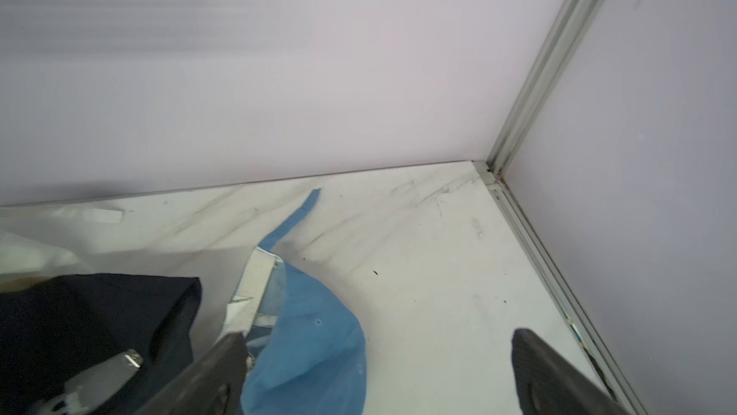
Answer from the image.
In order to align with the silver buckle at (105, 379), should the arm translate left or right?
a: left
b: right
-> a: left
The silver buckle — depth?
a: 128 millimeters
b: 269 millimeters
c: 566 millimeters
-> b: 269 millimeters
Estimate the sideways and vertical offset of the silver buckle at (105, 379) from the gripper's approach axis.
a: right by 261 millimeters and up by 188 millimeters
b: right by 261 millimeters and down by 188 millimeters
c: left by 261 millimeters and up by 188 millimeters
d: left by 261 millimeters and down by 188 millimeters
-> d: left by 261 millimeters and down by 188 millimeters
